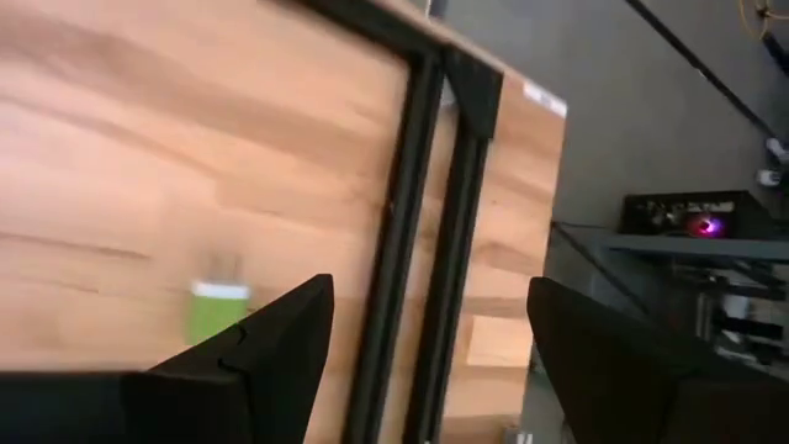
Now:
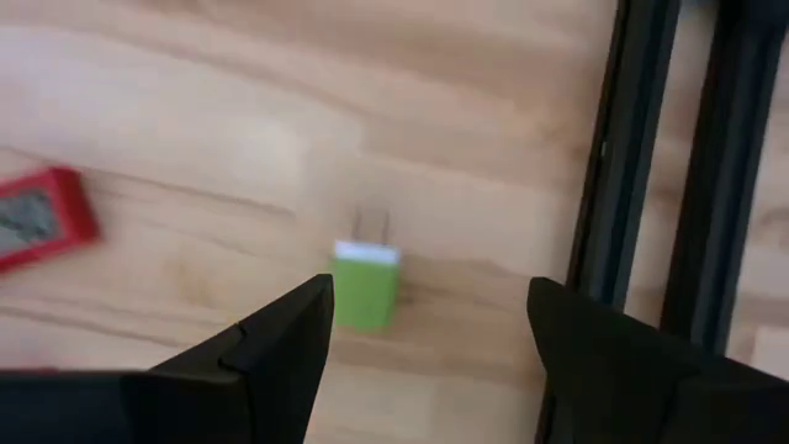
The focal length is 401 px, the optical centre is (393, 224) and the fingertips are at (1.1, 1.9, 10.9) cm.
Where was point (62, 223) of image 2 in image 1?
out of view
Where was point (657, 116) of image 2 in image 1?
[424, 183]
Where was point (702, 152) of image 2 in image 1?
[447, 208]
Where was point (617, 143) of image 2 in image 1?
[399, 203]
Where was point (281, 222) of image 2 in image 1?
[143, 266]
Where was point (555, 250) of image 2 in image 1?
[359, 278]
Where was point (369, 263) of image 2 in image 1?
[223, 298]
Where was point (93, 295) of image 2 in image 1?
out of view
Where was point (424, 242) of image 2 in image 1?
[266, 277]
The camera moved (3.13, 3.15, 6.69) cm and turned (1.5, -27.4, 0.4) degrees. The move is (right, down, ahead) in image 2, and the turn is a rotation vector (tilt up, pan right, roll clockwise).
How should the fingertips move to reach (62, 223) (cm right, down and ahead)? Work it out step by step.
Same point in image 1: out of view, so can't triangulate
Estimated depth ≈ 17.1 cm
Right of the camera ≈ -14.3 cm
Down from the camera ≈ 0.0 cm
From the fingertips = (right, down, depth) − fingertips = (-14.3, 0.0, 17.1) − (1.1, 1.9, 10.9) = (-15.4, -1.9, 6.2) cm
Between the fingers? no
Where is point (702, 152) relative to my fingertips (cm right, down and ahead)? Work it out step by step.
Same point in image 1: (447, 208)
Lens distortion: small
Without the rotation = (447, 208) rotated by (-1.5, 27.4, -0.4) degrees = (674, 215)
Shift in y = 215 − 152 = 63 px
Pixels from centre = 215 − 224 = -9 px
Depth = (focal length × move down − pixels from centre × move ahead) ÷ shift = (401 × 3.15 − (-9) × 6.69) ÷ 63 = (1263.15 − (-60.21)) ÷ 63 = 1323.36 ÷ 63 = 21.0 cm
Right of the camera ≈ 16.4 cm
Down from the camera ≈ -3.9 cm
From the fingertips = (right, down, depth) − fingertips = (16.4, -3.9, 21.0) − (1.1, 1.9, 10.9) = (15.3, -5.8, 10.1) cm
Between the fingers? no
